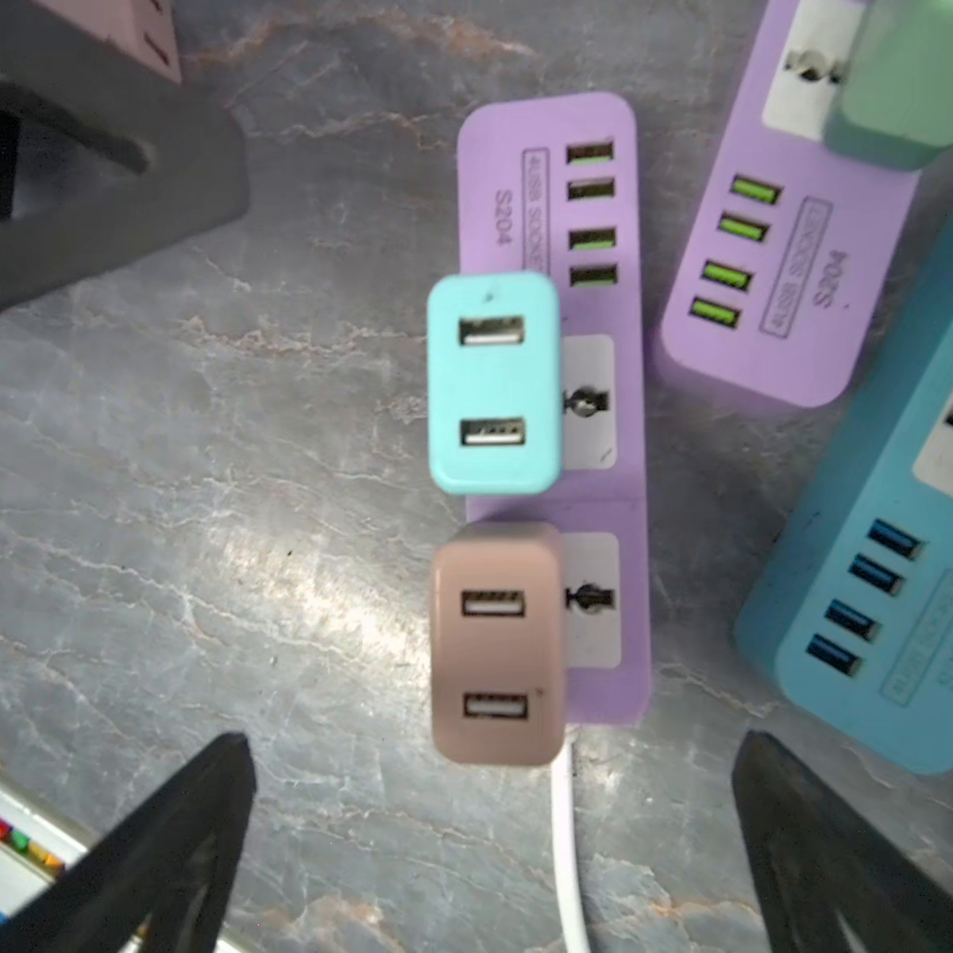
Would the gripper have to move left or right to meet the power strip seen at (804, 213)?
right
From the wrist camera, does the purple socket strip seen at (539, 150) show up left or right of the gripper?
right
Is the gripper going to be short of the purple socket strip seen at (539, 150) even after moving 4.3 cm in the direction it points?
yes
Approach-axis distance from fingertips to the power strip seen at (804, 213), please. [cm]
9 cm
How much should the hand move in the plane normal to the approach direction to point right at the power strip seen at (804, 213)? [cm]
right: 8 cm / up: 8 cm
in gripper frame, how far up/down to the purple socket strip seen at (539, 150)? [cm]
up: 9 cm
